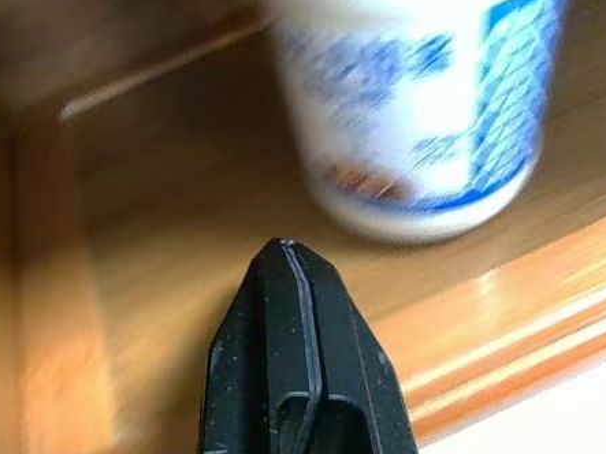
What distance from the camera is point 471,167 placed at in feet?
0.407

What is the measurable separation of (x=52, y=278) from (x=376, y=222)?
9.2 centimetres

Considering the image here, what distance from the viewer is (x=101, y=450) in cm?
11.3

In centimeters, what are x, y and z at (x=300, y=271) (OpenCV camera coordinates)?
(-0.1, 0.8, 9.4)

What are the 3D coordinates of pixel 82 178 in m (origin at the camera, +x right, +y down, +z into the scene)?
(-0.081, -0.018, 0.192)

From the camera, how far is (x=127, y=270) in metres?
0.145

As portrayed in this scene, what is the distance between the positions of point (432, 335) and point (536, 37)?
6.3cm

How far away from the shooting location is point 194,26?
216mm

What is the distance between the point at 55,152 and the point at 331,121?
0.449 feet

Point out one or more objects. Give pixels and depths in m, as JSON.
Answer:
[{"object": "bottle", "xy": [428, 90], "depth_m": 0.099}]

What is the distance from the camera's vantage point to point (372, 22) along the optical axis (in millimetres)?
87

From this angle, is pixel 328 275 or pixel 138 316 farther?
pixel 138 316

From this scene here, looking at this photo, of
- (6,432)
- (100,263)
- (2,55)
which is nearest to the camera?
(6,432)

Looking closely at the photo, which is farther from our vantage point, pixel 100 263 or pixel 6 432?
pixel 100 263

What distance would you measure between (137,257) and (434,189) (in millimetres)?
81

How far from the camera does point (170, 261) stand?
144mm

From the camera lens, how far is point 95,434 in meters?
0.116

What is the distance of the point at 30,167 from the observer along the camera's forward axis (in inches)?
7.92
